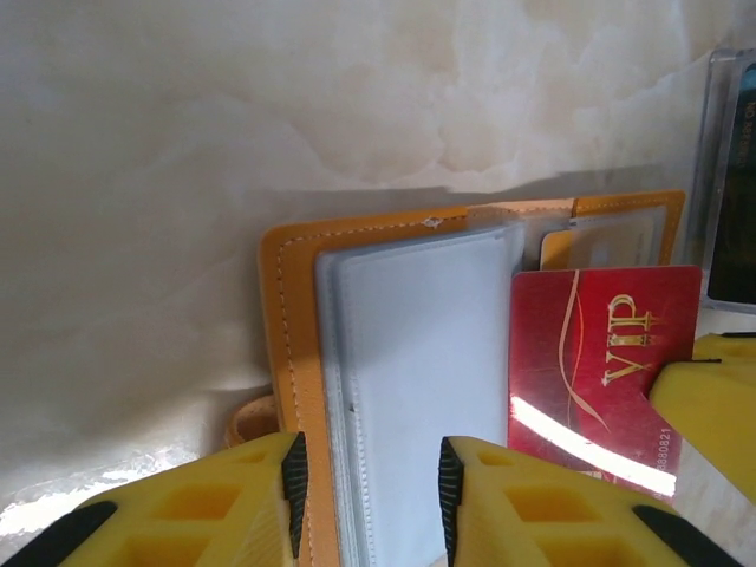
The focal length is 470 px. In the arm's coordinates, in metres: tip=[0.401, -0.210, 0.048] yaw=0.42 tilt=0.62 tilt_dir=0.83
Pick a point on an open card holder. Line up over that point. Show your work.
Open card holder: pixel (278, 320)
Going straight down, the gripper lands at: (332, 420)
Error right in the image: about -0.011 m
Error up in the image: about 0.025 m
Image right, in the arm's axes = (cos(yaw), sin(yaw)) = (cos(0.42), sin(0.42)) = (0.913, 0.408)
Image up, in the arm's axes = (-sin(yaw), cos(yaw)) = (-0.408, 0.913)
Move = error right * image right + error up * image up = -0.011 * (0.913, 0.408) + 0.025 * (-0.408, 0.913) = (-0.020, 0.018) m
New position = tip + move = (0.401, -0.210) + (-0.020, 0.018) = (0.381, -0.192) m
Length of the move = sqrt((-0.020)^2 + 0.018^2) = 0.027 m
Lined up to begin with (within 0.02 m)? 0.027 >= 0.02, so no
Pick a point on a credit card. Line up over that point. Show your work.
Credit card: pixel (591, 356)
Going straight down, the gripper lands at: (332, 420)
Error right in the image: about 0.082 m
Error up in the image: about 0.003 m
Image right, in the arm's axes = (cos(yaw), sin(yaw)) = (cos(0.42), sin(0.42)) = (0.913, 0.408)
Image up, in the arm's axes = (-sin(yaw), cos(yaw)) = (-0.408, 0.913)
Move = error right * image right + error up * image up = 0.082 * (0.913, 0.408) + 0.003 * (-0.408, 0.913) = (0.074, 0.036) m
New position = tip + move = (0.401, -0.210) + (0.074, 0.036) = (0.475, -0.174) m
Length of the move = sqrt(0.074^2 + 0.036^2) = 0.082 m
Lined up to begin with (within 0.02 m)? 0.082 >= 0.02, so no
